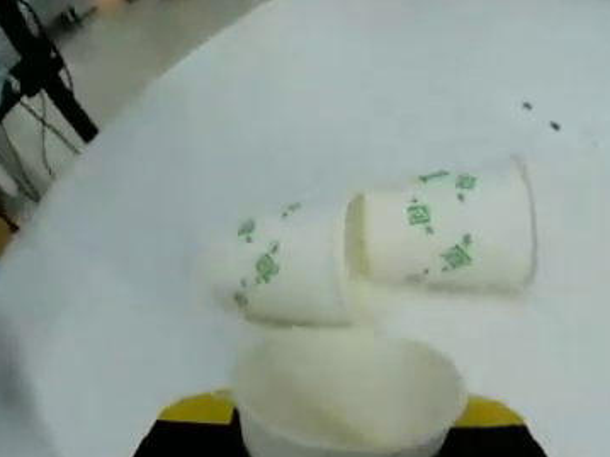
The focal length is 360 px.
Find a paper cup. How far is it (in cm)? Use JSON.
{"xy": [452, 230], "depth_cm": 16.1}
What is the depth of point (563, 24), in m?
0.358
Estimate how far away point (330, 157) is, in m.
0.282
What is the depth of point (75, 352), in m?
0.226
